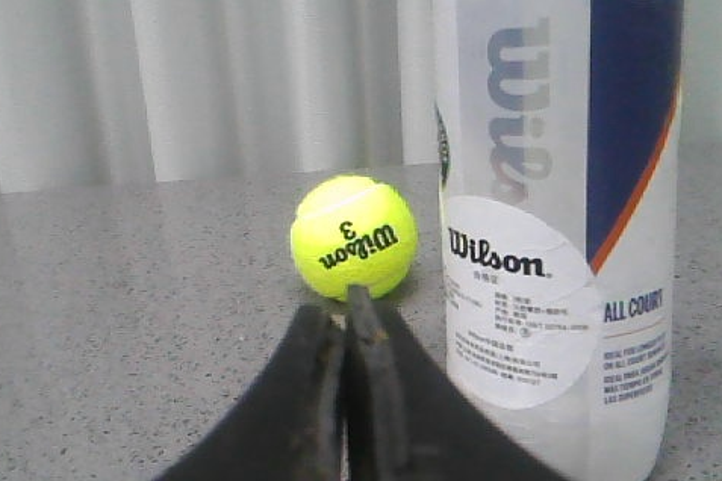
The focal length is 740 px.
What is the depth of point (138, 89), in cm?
67.7
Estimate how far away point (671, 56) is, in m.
0.209
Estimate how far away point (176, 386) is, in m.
0.336
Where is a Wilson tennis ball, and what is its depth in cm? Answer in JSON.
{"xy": [354, 236], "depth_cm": 37.4}
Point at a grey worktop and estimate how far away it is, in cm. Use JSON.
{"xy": [85, 354], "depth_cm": 37.4}
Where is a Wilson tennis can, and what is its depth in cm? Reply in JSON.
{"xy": [560, 156], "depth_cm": 21.1}
